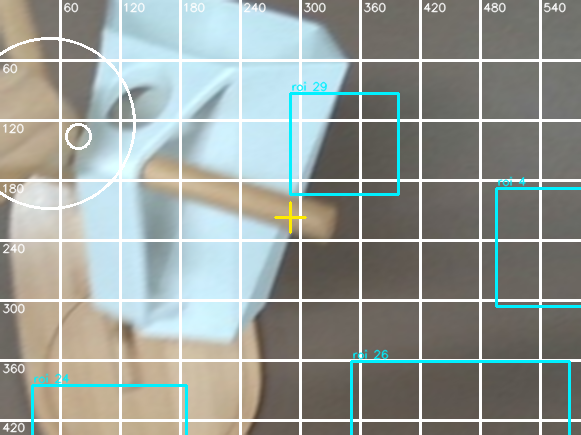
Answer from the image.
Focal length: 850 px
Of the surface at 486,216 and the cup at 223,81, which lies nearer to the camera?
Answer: the cup at 223,81
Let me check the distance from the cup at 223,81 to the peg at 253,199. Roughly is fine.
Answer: approx. 4 cm
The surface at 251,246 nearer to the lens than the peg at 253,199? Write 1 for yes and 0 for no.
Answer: 0
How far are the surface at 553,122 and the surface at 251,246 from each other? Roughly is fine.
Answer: approx. 31 cm
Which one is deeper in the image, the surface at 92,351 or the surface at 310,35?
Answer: the surface at 92,351
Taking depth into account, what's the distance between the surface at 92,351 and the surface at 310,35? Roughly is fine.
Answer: approx. 27 cm
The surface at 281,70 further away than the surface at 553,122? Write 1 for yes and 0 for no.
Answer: 0
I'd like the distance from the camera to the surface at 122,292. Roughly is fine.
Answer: approx. 27 cm
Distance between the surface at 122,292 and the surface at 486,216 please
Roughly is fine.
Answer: approx. 31 cm
